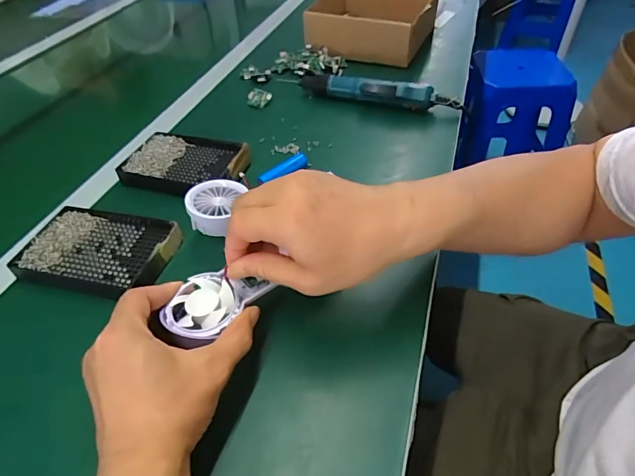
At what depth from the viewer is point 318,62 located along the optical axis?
0.688 meters

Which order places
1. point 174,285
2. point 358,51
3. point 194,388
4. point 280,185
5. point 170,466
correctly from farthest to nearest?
1. point 358,51
2. point 174,285
3. point 280,185
4. point 194,388
5. point 170,466

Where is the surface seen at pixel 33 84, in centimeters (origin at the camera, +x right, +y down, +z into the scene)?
(-98.1, -53.2, 141.1)

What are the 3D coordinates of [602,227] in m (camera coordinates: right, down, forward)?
(0.268, -0.011, 0.386)

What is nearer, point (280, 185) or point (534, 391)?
point (280, 185)

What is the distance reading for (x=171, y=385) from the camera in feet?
0.826

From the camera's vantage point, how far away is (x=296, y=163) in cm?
49.9

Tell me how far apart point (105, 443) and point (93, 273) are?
0.651 feet

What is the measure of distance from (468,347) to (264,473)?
0.381 meters

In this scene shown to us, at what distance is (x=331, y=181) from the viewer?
11.56 inches

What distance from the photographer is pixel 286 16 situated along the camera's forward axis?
0.931 metres

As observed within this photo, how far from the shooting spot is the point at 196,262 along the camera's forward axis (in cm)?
44.3

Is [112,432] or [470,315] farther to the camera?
[470,315]

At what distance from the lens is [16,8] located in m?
1.235

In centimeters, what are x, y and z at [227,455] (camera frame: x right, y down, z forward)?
(-6.3, 15.0, 28.5)

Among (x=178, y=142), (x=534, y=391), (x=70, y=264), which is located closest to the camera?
(x=70, y=264)

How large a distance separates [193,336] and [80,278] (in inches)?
6.38

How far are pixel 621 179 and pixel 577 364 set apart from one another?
10.05 inches

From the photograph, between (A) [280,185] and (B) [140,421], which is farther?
(A) [280,185]

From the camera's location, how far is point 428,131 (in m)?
0.566

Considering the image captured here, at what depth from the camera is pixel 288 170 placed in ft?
1.618

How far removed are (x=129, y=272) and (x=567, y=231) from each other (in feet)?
1.356

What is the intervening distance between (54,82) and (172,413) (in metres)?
1.650
